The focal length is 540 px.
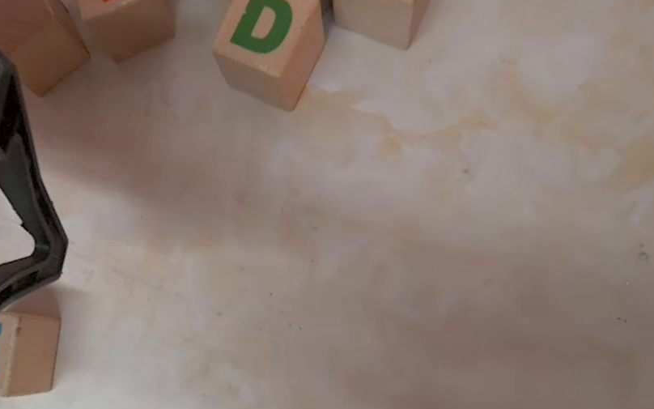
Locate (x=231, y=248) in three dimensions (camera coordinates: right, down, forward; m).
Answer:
(-0.038, 0.016, 0.212)

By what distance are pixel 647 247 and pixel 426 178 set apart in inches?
2.85

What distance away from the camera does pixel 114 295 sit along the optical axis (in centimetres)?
20.9

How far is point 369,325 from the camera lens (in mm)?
203

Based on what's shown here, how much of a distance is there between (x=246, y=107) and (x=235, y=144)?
15 millimetres

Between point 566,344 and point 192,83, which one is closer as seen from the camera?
point 566,344

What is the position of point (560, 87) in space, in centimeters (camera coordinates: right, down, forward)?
(7.8, -3.6, 22.1)

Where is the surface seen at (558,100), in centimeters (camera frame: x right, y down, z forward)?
(7.7, -3.1, 22.0)

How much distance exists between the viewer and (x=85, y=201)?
0.721 feet

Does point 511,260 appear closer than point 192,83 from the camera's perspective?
Yes

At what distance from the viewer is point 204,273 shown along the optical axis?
21.0 centimetres

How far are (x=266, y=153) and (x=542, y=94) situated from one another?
3.89 inches

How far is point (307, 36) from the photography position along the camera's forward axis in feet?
0.684

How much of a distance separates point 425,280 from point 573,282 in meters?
0.047

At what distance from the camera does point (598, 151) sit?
0.215m

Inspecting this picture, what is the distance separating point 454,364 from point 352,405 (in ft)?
0.123

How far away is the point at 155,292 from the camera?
0.209 m

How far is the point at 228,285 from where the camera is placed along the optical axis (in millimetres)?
208

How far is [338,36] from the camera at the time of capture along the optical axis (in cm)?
23.1

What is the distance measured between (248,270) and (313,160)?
47 mm
